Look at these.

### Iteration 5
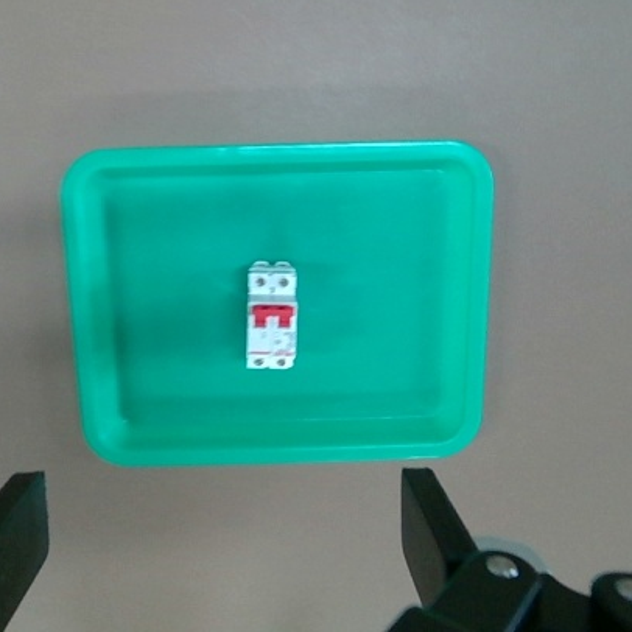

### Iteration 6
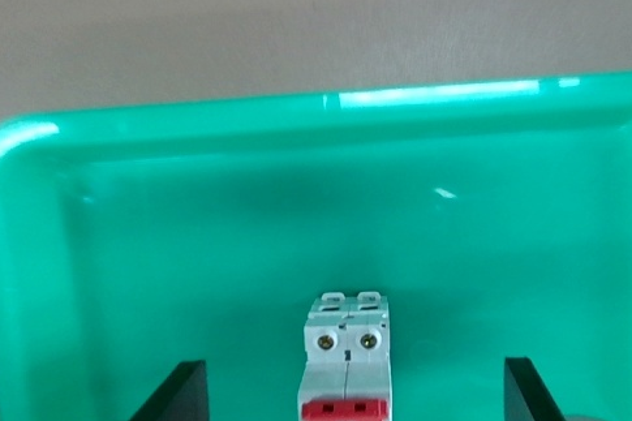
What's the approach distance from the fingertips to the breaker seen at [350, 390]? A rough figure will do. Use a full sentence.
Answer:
The axial distance from the jaws to the breaker seen at [350, 390] is 1 in.
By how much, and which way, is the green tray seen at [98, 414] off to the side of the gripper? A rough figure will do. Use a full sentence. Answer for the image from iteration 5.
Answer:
Relative to the jaws, the side-to-side position of the green tray seen at [98, 414] is 5 in to the left.
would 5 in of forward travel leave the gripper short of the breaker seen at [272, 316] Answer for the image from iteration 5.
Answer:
Yes
